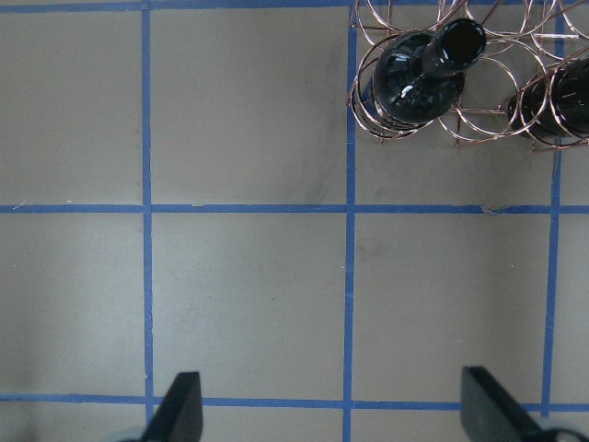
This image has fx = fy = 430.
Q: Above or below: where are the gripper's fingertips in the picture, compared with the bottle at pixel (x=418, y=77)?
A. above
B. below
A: B
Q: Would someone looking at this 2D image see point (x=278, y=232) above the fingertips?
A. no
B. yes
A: B
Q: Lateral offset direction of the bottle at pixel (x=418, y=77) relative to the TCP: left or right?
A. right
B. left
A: A
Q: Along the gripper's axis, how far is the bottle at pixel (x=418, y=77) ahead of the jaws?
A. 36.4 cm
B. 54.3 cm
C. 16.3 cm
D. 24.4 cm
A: C
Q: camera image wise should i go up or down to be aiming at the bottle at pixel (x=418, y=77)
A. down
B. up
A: B
